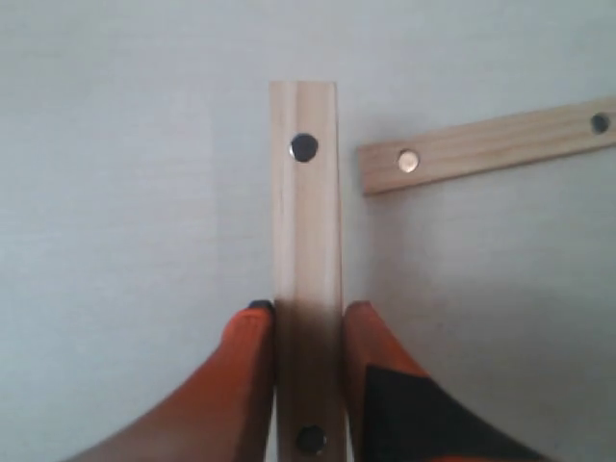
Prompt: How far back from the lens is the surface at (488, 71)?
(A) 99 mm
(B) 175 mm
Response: B

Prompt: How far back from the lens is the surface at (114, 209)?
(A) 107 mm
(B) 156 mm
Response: B

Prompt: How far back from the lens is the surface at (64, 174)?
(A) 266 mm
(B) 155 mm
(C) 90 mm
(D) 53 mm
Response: B

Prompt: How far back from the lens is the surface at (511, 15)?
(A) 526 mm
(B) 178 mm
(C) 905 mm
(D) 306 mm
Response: B

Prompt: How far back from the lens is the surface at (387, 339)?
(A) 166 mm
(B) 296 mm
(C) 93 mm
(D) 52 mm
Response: C

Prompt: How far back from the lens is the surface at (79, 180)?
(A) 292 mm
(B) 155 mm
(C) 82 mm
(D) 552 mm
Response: B

